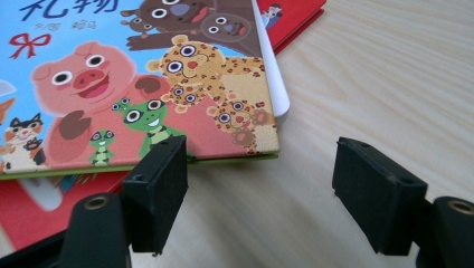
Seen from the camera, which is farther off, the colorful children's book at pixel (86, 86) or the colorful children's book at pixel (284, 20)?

It's the colorful children's book at pixel (284, 20).

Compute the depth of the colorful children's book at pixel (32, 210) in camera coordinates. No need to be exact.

I'd say 0.11 m.

